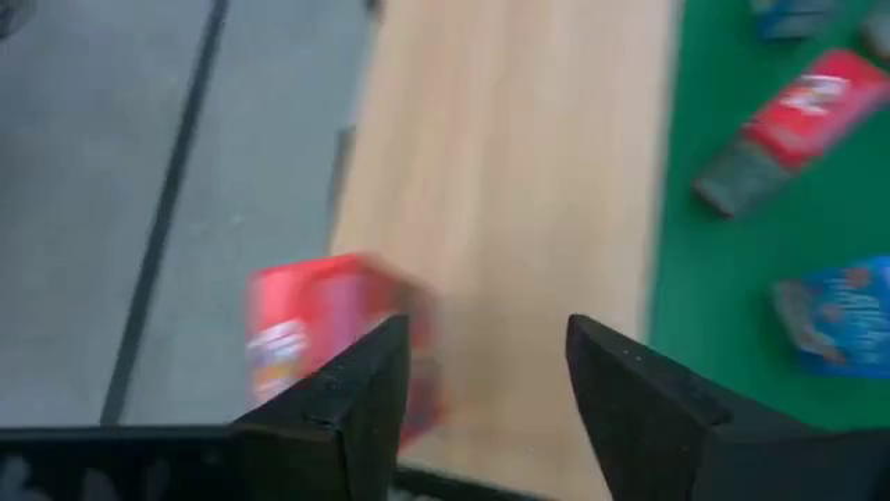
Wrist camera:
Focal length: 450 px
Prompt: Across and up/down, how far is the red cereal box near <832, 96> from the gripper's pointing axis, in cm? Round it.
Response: Right 22 cm / up 5 cm.

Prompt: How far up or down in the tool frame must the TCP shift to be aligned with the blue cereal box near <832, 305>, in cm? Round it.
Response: Down 8 cm.

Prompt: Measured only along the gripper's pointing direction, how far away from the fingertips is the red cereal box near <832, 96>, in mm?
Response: Approximately 188 mm.

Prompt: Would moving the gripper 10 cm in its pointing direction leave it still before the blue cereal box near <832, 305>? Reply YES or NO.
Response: YES.

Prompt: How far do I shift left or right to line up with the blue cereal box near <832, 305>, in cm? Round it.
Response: Right 24 cm.

